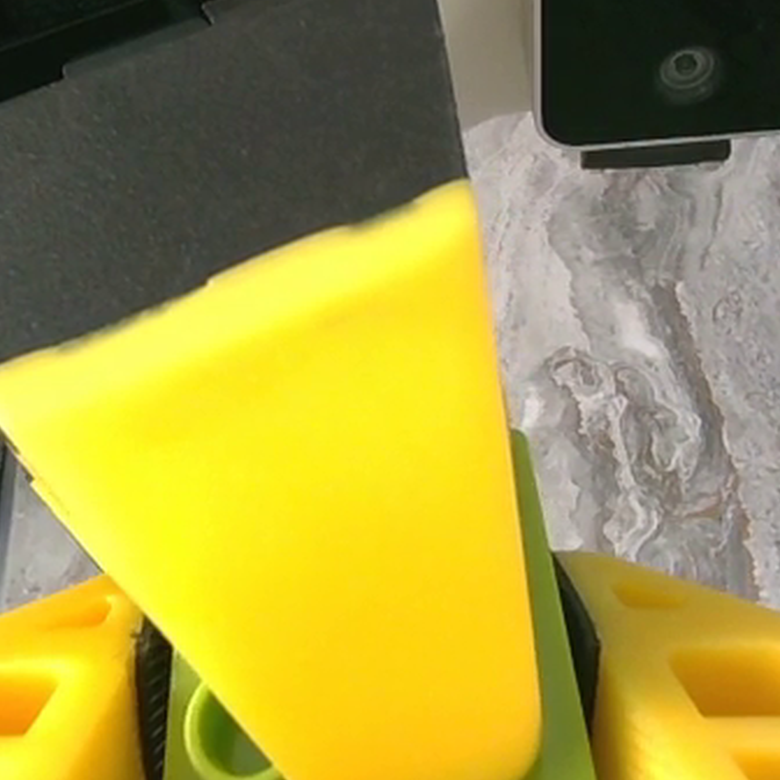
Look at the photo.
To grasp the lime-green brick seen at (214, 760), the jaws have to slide left.
